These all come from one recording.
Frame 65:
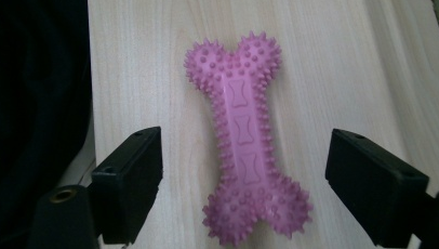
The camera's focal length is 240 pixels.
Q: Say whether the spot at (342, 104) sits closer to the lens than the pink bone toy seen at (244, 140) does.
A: no
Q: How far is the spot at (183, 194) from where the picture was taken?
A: Depth: 0.150 metres.
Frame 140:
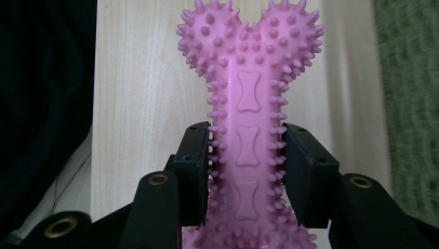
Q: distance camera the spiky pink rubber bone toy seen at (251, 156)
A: It's roughly 0.075 metres from the lens.
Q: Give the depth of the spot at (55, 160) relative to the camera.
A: Close to 0.266 metres.
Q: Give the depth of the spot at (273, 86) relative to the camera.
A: I'd estimate 0.075 metres.
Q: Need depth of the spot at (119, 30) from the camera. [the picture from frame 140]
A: That's 0.211 metres.
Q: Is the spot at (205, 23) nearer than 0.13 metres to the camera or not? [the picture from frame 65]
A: no
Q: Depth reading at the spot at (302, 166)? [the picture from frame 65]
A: Close to 0.149 metres.
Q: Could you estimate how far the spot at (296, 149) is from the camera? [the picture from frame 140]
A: I'd estimate 0.076 metres.
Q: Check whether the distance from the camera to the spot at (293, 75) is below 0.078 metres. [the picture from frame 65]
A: no
